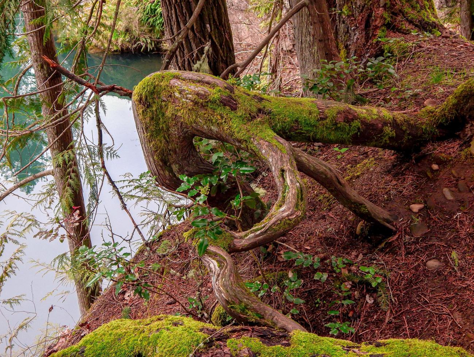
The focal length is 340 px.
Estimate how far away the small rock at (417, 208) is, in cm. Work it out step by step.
Endpoints: (410, 209), (424, 205)
True span ≈ 11.9 cm
Span in pixels = sqrt((424 - 410)^2 + (209 - 205)^2) = 15 px
Depth = focal length * true span / span in pixels = 340 * 11.9 / 15 = 269.7 cm
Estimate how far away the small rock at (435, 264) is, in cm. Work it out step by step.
Endpoints: (425, 266), (441, 263)
True span ≈ 11.3 cm
Span in pixels = sqrt((441 - 425)^2 + (266 - 263)^2) = 16 px
Depth = focal length * true span / span in pixels = 340 * 11.3 / 16 = 240.1 cm
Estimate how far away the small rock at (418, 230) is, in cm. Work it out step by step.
Endpoints: (410, 229), (427, 229)
True span ≈ 13.4 cm
Span in pixels = 427 - 410 = 17 px
Depth = focal length * true span / span in pixels = 340 * 13.4 / 17 = 268.0 cm
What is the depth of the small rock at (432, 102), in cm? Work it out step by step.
Endpoints: (423, 103), (439, 103)
True span ≈ 15.0 cm
Span in pixels = 439 - 423 = 16 px
Depth = focal length * true span / span in pixels = 340 * 15.0 / 16 = 318.8 cm
